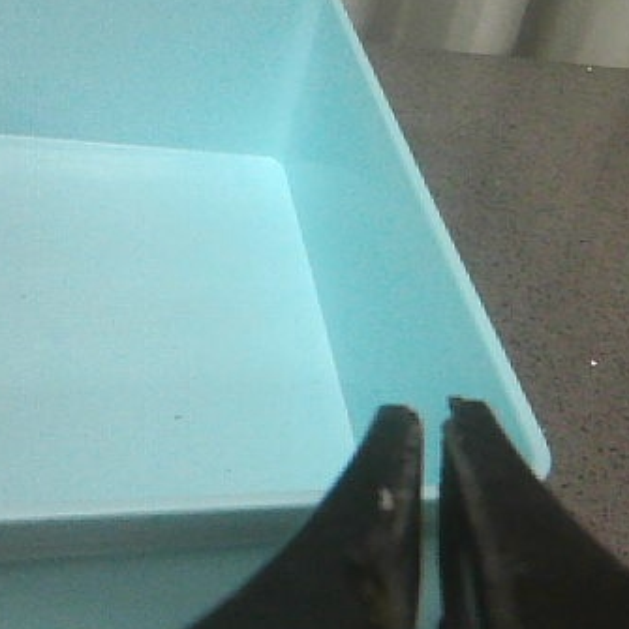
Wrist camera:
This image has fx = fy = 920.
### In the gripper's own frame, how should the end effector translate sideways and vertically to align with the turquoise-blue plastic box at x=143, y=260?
12.1 cm to the left, 7.3 cm down

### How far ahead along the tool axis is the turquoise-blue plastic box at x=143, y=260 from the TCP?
28.2 cm

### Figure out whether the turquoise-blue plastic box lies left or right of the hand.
left

